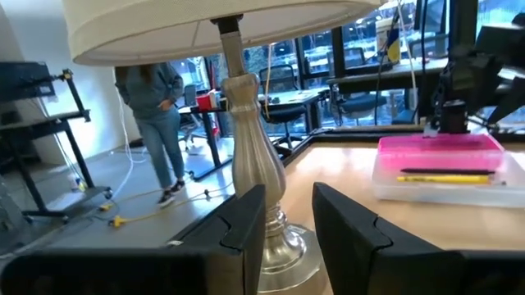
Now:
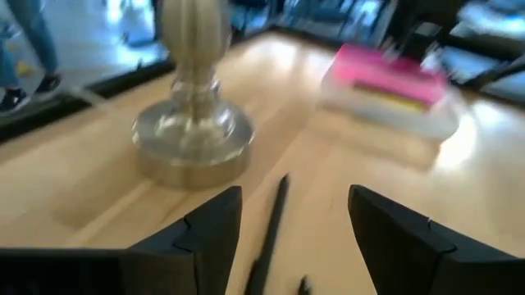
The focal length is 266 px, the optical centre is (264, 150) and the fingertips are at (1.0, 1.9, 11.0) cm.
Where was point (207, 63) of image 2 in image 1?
[273, 201]
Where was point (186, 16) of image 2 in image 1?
[252, 171]
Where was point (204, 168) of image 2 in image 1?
[290, 289]
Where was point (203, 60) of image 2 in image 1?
[269, 199]
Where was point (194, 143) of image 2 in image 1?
[275, 269]
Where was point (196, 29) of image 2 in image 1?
[260, 175]
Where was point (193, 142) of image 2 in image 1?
[274, 269]
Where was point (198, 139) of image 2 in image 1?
[278, 265]
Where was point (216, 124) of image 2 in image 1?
[290, 247]
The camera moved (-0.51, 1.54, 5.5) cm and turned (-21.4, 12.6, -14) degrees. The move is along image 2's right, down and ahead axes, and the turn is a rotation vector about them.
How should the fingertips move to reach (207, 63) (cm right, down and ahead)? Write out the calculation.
Same point in image 1: (273, 201)
Lens distortion: small
Corrected for the turn = (273, 201) rotated by (21.4, -12.6, 14) degrees = (213, 94)
Disparity in y = 94 - 63 = 31 px
Pixels from centre = 94 - 150 = -56 px
Depth = (focal length * move down - pixels from centre * move ahead) / disparity = (266 * 1.54 - (-56) * 5.5) / 31 = (409.64 - (-308)) / 31 = 717.64 / 31 = 23.1 cm
Right of the camera = (x - centre x) * depth / focal length = (207 - 264) * 23.1 / 266 = -5.0 cm
Down from the camera = (y - centre y) * depth / focal length = (63 - 150) * 23.1 / 266 = -7.6 cm
From the fingertips = (right, down, depth) - fingertips = (-5.0, -7.6, 23.1) - (1.0, 1.9, 11.0) = (-6.0, -9.5, 12.1) cm
Would closing now pinch that exact spot? no
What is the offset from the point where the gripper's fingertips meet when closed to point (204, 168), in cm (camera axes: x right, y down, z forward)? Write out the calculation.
Same point in image 1: (290, 289)
Lens distortion: small
Corrected for the turn = (290, 289) rotated by (21.4, -12.6, 14) degrees = (212, 175)
Disparity in x = 212 - 204 = 8 px, too small to triangulate
Depth ~ 25.8 cm
Right of the camera = (x - centre x) * depth / focal length = (204 - 264) * 25.8 / 266 = -5.8 cm
Down from the camera = (y - centre y) * depth / focal length = (168 - 150) * 25.8 / 266 = 1.7 cm
From the fingertips = (right, down, depth) - fingertips = (-5.8, 1.7, 25.8) - (1.0, 1.9, 11.0) = (-6.8, -0.2, 14.8) cm
Would closing now pinch that exact spot? no
